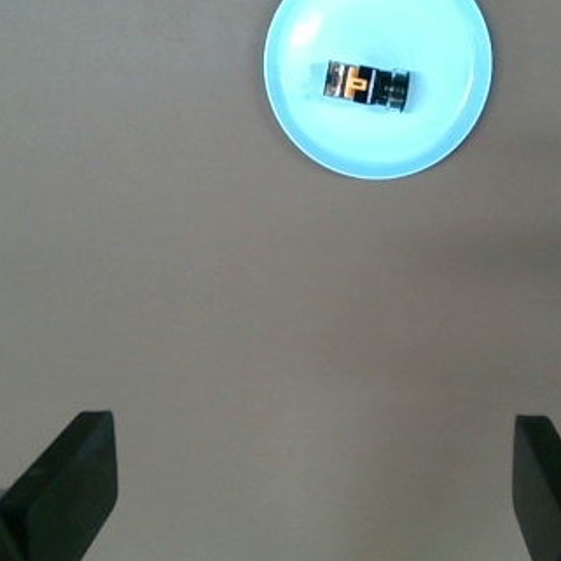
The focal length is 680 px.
need to line up on the blue plate at (383, 9), how much each way
Give it in inches. No need to be exact.
Approximately 1 inch right and 7 inches up.
How far ahead, along the approach direction, is the blue plate at (383, 9) from the gripper fingers? Give it in inches. No need to be exact.
About 16 inches, forward only.
